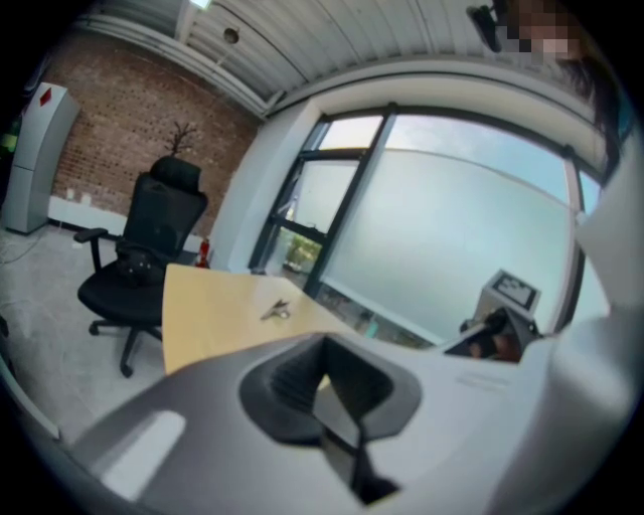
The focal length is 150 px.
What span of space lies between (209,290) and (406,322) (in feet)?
3.625

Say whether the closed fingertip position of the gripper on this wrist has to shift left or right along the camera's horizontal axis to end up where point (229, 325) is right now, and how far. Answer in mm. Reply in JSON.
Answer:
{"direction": "left", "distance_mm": 268}

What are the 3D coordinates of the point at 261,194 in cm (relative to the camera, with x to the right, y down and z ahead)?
(-70.3, -71.8, 156.4)

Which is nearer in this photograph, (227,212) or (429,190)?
(429,190)

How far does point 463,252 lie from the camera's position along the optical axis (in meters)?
0.767

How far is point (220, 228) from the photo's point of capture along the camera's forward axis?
193.6 cm

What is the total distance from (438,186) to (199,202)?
1.683 m

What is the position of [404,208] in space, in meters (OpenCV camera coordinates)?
(0.596, -0.370, 1.023)

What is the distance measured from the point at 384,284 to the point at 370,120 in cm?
181.8

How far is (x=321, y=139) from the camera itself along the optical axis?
1.718 metres

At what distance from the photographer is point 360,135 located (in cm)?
139.2

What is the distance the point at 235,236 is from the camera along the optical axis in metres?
1.565

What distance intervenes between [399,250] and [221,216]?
2.407 m

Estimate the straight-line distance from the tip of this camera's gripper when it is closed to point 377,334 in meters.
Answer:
1.092

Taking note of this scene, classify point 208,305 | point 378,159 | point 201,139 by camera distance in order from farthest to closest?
1. point 201,139
2. point 378,159
3. point 208,305

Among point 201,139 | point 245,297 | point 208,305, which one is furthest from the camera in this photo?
point 201,139

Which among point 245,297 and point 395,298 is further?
point 395,298

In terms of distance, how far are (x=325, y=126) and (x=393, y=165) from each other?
131.8cm

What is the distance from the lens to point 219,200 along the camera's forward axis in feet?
7.046

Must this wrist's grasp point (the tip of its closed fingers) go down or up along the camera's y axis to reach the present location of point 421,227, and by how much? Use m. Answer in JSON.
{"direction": "up", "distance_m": 0.266}

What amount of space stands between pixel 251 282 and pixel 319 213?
1.044 metres

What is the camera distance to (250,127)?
1949 millimetres

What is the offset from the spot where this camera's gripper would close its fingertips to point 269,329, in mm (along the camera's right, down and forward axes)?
(-175, 166, 317)

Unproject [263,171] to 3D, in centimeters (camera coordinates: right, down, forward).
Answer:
(-69.3, -99.8, 153.5)

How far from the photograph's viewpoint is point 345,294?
3.857 feet

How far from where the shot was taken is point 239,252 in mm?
1637

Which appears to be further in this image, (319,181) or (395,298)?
(319,181)
